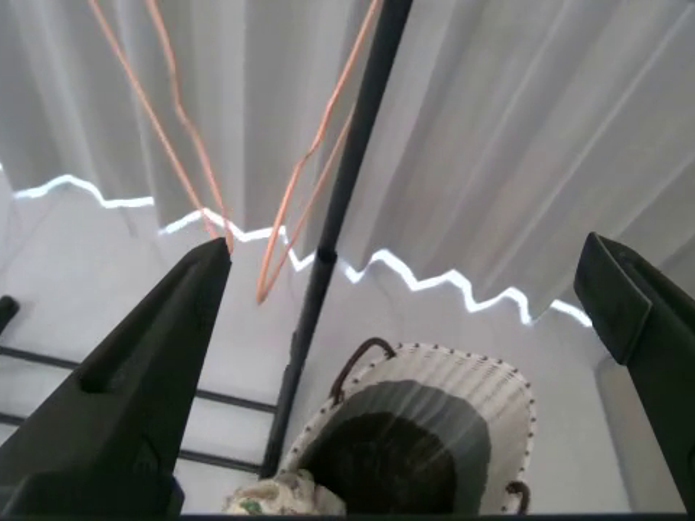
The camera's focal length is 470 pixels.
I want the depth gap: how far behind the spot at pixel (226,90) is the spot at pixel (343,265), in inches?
15.1 inches

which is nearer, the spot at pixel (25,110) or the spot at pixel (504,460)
the spot at pixel (504,460)

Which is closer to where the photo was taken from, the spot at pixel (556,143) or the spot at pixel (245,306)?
the spot at pixel (556,143)

